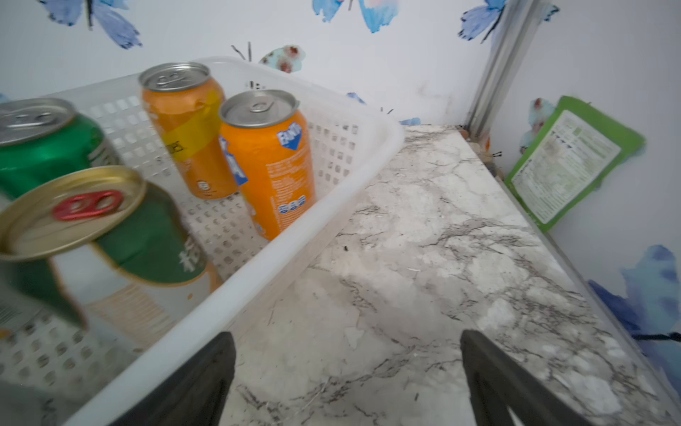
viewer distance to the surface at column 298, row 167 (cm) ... 18.3
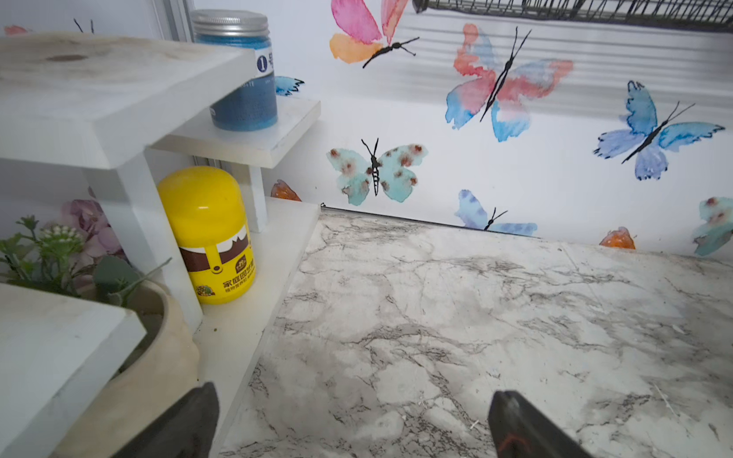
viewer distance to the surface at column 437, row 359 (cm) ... 29.5
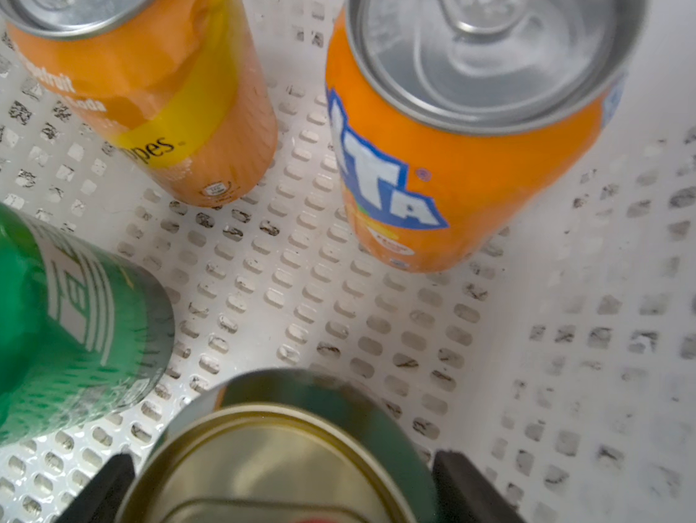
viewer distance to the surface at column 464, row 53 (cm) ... 8.1
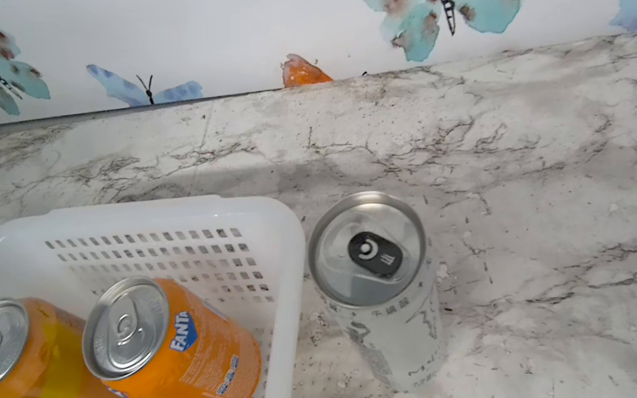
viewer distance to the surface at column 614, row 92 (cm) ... 36.8
